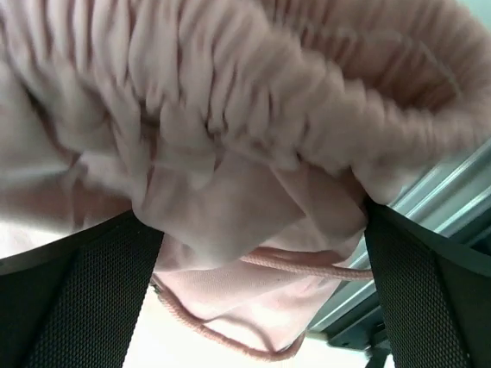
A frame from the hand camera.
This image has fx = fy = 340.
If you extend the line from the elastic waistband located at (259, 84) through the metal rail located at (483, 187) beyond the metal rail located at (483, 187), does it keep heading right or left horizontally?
right
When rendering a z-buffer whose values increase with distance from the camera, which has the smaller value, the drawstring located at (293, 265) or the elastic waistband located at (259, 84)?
the elastic waistband
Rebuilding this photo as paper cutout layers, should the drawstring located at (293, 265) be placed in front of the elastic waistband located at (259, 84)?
no
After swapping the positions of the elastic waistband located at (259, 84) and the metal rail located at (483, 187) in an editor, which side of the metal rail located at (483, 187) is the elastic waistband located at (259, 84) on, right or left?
right
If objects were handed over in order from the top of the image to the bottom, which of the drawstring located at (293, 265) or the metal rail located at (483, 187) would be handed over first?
the metal rail
